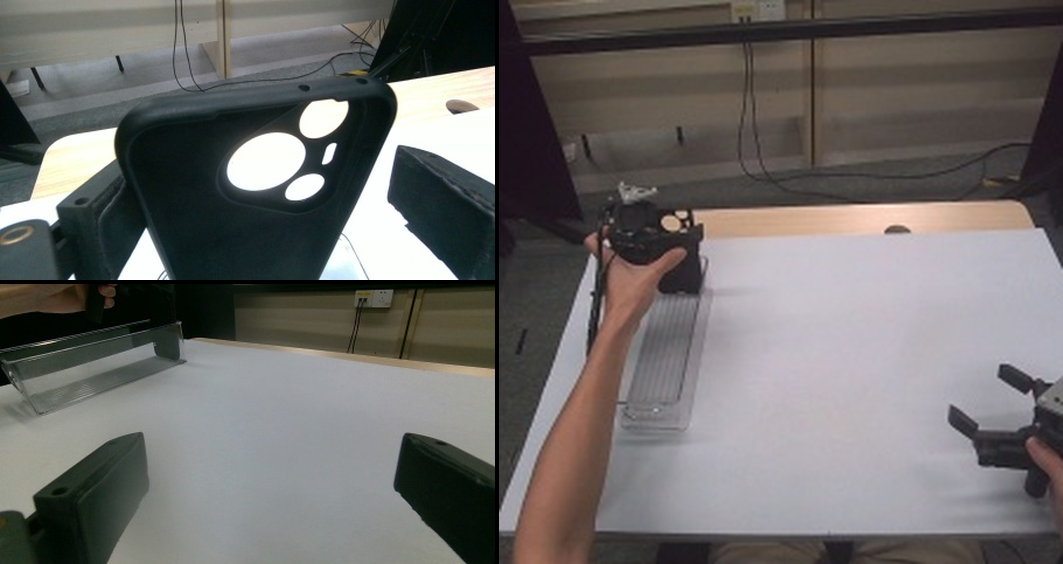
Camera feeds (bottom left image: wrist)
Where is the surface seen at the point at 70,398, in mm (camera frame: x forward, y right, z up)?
(349, -244, 38)

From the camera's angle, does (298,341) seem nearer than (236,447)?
No

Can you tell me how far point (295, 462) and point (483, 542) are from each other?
0.160 metres

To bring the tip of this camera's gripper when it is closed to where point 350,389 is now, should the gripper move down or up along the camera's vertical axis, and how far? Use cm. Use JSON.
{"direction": "up", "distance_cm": 5.4}

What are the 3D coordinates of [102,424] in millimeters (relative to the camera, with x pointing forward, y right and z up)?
(301, -173, 0)

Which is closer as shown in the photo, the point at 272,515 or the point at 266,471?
the point at 272,515

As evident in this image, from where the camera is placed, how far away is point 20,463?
0.246 m

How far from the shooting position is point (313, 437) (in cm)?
24.8

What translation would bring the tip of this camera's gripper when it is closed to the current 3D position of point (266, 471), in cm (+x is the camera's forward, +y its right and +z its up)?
(10.1, 0.8, -3.1)

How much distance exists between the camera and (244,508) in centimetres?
18.2

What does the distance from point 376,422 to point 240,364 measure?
0.266 m

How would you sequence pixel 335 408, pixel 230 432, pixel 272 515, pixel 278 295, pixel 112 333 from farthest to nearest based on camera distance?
pixel 278 295 > pixel 112 333 > pixel 335 408 > pixel 230 432 > pixel 272 515

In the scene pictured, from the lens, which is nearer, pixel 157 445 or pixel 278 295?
pixel 157 445

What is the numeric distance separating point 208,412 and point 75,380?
199mm

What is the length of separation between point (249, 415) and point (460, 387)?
0.263m

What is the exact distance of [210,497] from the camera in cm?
19.3

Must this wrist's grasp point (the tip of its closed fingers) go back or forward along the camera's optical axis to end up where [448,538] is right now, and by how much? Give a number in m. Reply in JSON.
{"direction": "back", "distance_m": 0.042}

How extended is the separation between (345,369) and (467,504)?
357 mm

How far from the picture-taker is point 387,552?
0.147 m

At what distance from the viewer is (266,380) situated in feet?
1.252

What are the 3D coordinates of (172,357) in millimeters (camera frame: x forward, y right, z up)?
(456, -134, 123)

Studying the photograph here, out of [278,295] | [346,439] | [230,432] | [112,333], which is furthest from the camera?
[278,295]

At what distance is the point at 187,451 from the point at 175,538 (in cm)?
9.4

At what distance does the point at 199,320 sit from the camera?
1.317 metres

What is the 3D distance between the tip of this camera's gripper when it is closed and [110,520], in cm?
6.7

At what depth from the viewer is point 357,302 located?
130.0cm

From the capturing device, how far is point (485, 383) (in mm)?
311
